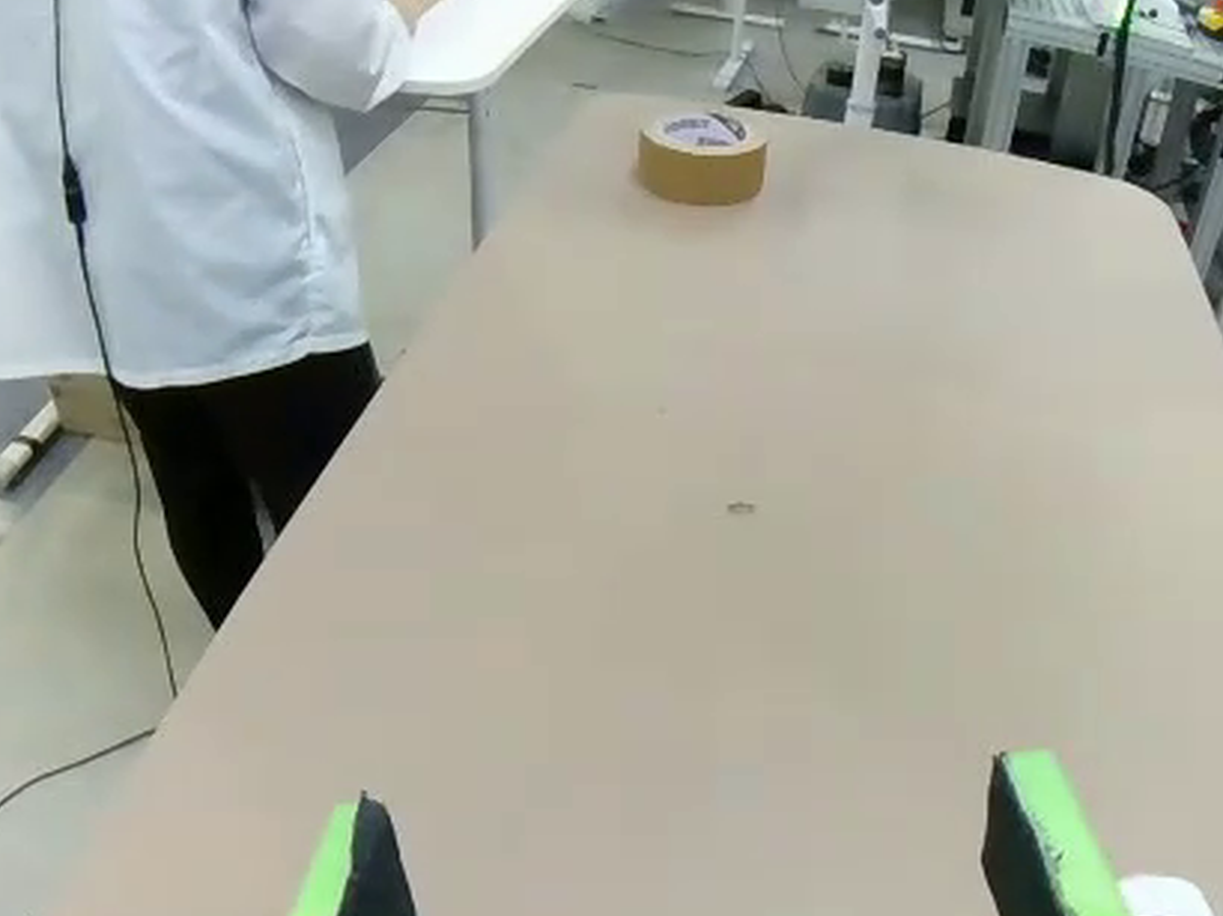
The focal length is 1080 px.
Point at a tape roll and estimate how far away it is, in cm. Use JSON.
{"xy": [702, 156], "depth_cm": 84.9}
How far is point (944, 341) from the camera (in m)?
0.746
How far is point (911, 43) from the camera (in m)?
2.829
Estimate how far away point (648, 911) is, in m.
0.427
